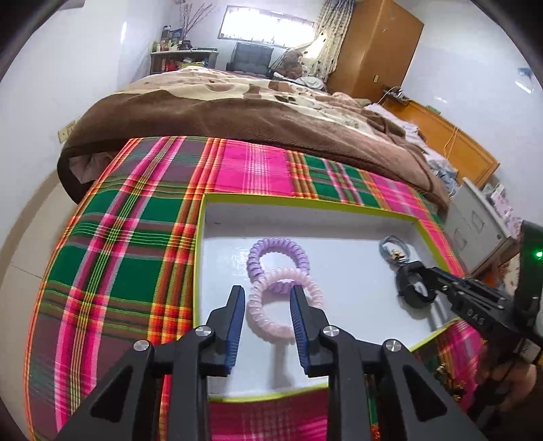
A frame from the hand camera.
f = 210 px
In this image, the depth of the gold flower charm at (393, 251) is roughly 213 millimeters.
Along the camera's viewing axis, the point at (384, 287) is 185 millimeters out.
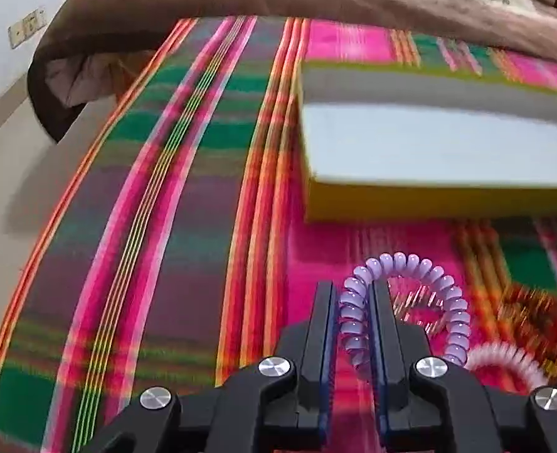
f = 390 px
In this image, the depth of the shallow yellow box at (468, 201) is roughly 208 millimeters.
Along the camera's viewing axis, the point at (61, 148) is 1082 millimeters out.
